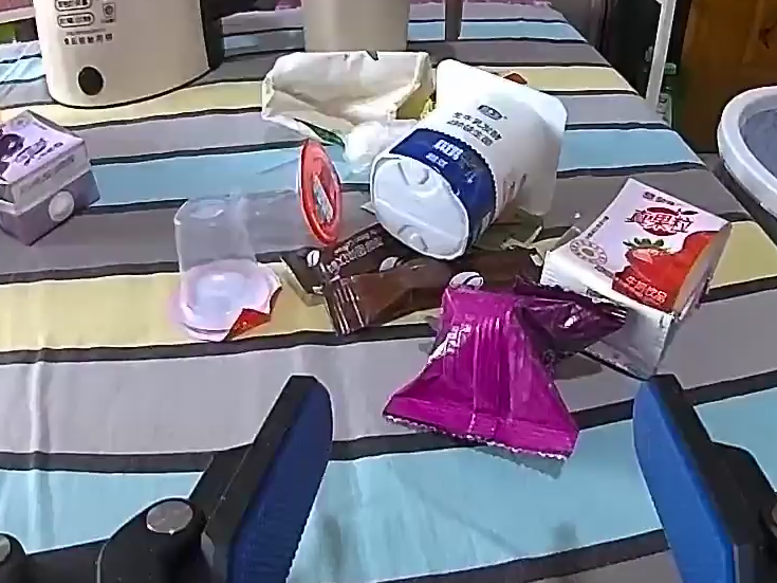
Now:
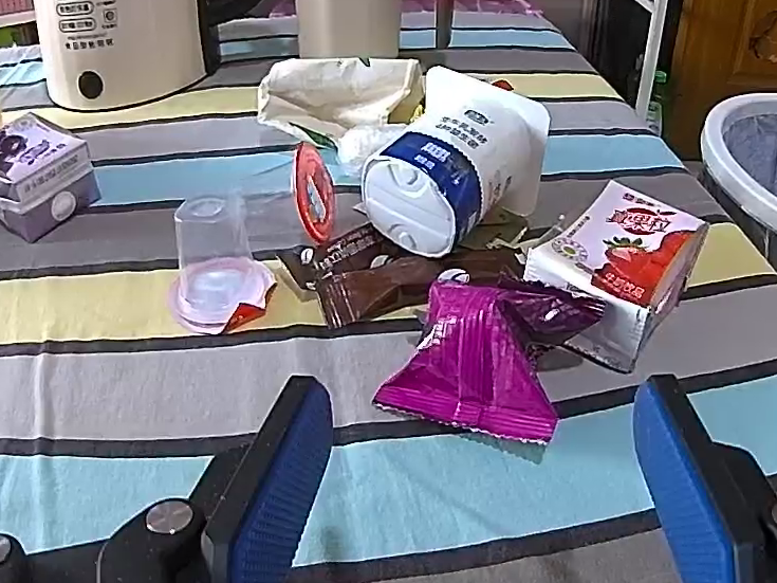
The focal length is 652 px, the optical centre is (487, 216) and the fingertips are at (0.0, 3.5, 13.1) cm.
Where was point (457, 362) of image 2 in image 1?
[472, 373]
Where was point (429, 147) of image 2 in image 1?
[441, 144]
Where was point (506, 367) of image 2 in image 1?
[524, 378]
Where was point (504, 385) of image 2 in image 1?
[521, 397]
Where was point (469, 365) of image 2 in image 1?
[485, 375]
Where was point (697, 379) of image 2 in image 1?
[720, 386]
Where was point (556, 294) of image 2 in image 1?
[575, 299]
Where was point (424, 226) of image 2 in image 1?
[436, 228]
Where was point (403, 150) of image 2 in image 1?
[413, 148]
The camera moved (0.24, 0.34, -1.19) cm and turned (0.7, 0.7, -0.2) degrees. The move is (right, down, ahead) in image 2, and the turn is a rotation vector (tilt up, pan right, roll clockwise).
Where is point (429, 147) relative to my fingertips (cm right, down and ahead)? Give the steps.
Match in image 1: (441, 144)
Lens distortion: small
With the camera's turn undone = (441, 144) rotated by (-0.7, -0.7, 0.2) degrees = (433, 152)
Disparity in y = 152 - 147 = 5 px, too small to triangulate
Depth by eye ≈ 25.1 cm
Right of the camera = (x - centre x) * depth / focal length = (429 - 487) * 25.1 / 652 = -2.2 cm
Down from the camera = (y - centre y) * depth / focal length = (147 - 216) * 25.1 / 652 = -2.7 cm
From the fingertips = (right, down, depth) - fingertips = (-2.2, -2.7, 25.1) - (0.0, 3.5, 13.1) = (-2.2, -6.2, 12.0) cm
Between the fingers? no
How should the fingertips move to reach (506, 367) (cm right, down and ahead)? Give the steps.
Match in image 1: (524, 378)
Lens distortion: too large to triangulate
Depth by eye ≈ 20.4 cm
Right of the camera = (x - centre x) * depth / focal length = (506 - 487) * 20.4 / 652 = 0.6 cm
Down from the camera = (y - centre y) * depth / focal length = (367 - 216) * 20.4 / 652 = 4.7 cm
From the fingertips = (right, down, depth) - fingertips = (0.6, 4.7, 20.4) - (0.0, 3.5, 13.1) = (0.6, 1.2, 7.3) cm
Between the fingers? no
